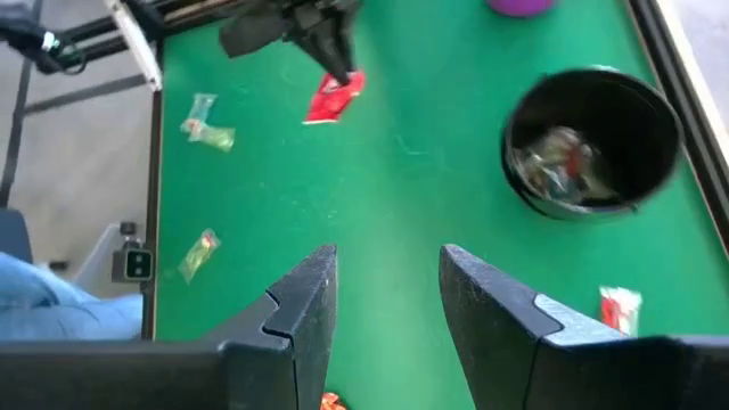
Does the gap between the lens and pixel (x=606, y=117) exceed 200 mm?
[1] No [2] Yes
[2]
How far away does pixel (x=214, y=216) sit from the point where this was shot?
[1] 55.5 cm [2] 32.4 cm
[1]
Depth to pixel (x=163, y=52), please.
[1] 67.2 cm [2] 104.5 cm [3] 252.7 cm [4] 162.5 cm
[1]
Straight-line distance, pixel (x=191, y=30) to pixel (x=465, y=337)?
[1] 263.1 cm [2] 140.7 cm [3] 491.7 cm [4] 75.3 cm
[4]
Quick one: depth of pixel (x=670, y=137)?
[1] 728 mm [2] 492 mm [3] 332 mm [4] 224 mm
[3]
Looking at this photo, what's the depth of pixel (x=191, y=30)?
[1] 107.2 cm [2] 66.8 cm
[2]
